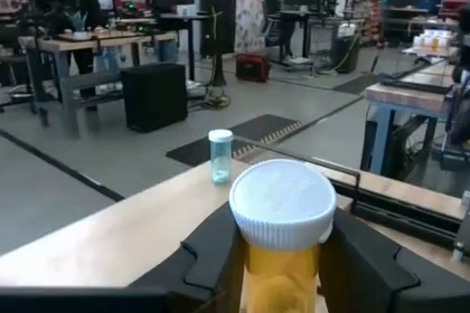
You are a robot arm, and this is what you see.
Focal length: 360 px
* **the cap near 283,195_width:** 2.5 cm
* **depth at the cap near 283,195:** 9.0 cm
